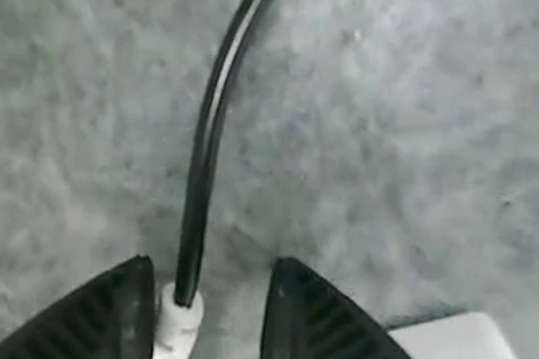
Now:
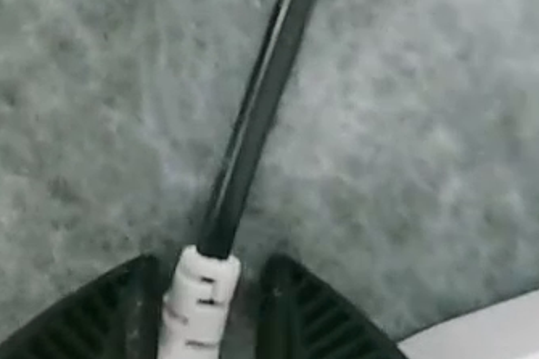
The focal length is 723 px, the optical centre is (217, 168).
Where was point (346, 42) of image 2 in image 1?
[245, 110]
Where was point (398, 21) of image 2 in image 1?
[297, 94]
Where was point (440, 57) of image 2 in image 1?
[333, 129]
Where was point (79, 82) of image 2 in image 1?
out of view
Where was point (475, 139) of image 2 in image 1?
[362, 199]
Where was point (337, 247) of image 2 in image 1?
[228, 278]
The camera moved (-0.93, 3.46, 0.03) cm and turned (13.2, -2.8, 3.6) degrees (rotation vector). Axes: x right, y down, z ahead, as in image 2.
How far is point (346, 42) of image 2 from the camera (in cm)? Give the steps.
In image 1: (245, 110)
Lens distortion: small
Corrected for the turn = (245, 110) rotated by (-13.2, 2.8, -3.6) degrees = (283, 275)
Disparity in y = 275 - 42 = 233 px
Pixels from centre = 275 - 168 = 107 px
Depth = (focal length * move down - pixels from centre * move ahead) / disparity = (723 * 3.46 - 107 * 0.03) / 233 = (2501.58 - 3.21) / 233 = 2498.37 / 233 = 10.7 cm
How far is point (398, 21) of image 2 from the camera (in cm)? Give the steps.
In image 1: (297, 94)
Lens distortion: small
Corrected for the turn = (297, 94) rotated by (-13.2, 2.8, -3.6) degrees = (334, 255)
Disparity in y = 255 - 21 = 234 px
Pixels from centre = 255 - 168 = 87 px
Depth = (focal length * move down - pixels from centre * move ahead) / disparity = (723 * 3.46 - 87 * 0.03) / 234 = (2501.58 - 2.61) / 234 = 2498.97 / 234 = 10.7 cm
